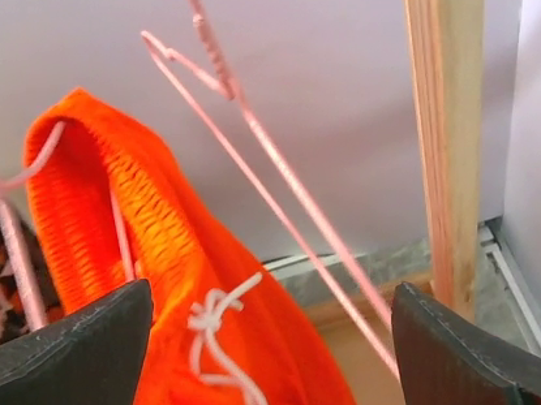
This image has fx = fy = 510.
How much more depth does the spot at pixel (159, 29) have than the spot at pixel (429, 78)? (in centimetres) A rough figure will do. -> 22 centimetres.
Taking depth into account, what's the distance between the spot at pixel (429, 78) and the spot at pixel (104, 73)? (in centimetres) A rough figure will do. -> 34 centimetres.
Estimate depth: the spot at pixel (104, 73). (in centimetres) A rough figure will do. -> 47 centimetres.
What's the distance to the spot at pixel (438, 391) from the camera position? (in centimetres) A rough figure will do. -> 10 centimetres.
